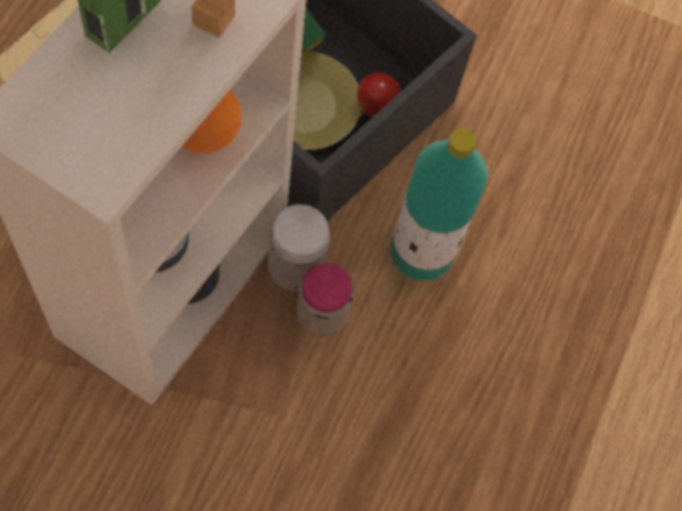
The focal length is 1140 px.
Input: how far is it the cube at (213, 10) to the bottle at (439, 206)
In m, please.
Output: 0.44 m
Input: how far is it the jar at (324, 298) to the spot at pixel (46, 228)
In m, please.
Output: 0.44 m
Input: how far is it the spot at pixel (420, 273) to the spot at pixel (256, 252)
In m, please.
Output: 0.22 m
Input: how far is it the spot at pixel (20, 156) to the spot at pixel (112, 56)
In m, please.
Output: 0.13 m
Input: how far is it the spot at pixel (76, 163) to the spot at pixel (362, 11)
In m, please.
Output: 0.78 m
